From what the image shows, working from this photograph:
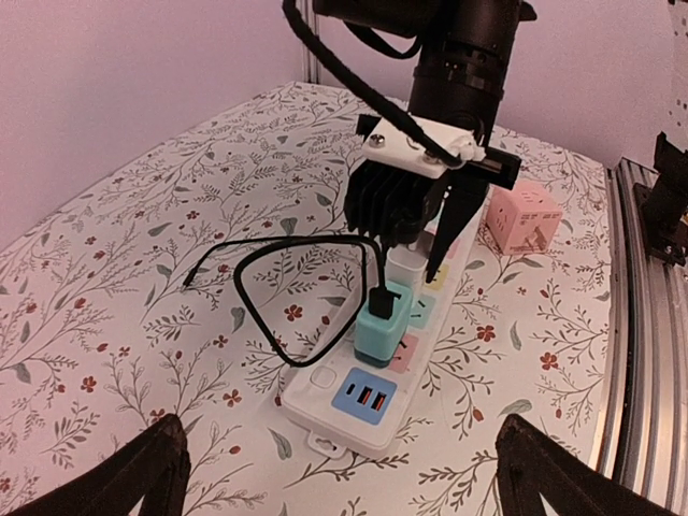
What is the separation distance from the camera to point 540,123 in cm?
63.5

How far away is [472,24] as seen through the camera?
0.17m

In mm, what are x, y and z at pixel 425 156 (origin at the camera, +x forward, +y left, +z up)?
(140, -34, 38)

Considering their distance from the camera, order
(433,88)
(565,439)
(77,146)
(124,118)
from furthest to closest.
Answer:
(124,118)
(77,146)
(565,439)
(433,88)

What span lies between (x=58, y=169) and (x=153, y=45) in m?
0.25

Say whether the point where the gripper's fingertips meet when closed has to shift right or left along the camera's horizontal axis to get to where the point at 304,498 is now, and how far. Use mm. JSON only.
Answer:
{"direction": "left", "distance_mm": 24}

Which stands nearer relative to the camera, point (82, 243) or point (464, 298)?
point (464, 298)

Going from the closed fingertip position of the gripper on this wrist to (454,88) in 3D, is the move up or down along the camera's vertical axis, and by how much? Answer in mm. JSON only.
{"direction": "up", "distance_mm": 146}

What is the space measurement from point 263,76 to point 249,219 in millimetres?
473

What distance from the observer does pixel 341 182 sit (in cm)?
46.8

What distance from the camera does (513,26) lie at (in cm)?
17.5

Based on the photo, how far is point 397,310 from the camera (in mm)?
221

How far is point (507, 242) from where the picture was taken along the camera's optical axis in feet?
1.16

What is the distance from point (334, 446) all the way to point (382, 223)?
0.17 m

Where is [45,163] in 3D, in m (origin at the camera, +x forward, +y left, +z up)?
(0.403, 0.429, 0.129)

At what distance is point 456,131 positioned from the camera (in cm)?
15.4

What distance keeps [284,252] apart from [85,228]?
0.29 metres

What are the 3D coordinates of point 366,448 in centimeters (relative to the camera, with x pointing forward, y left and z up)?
(20.5, -1.6, -12.2)

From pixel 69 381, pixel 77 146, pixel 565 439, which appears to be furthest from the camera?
pixel 77 146

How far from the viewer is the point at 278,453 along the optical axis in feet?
0.74

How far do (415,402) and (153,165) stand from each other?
511 millimetres

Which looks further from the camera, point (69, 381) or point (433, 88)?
point (69, 381)

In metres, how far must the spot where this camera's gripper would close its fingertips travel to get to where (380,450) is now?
0.13

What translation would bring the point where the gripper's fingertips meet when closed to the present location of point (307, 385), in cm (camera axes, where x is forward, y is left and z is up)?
(14.0, 2.2, -3.6)

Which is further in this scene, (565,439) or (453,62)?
(565,439)

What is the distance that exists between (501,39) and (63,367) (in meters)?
0.43

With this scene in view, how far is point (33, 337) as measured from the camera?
0.922ft
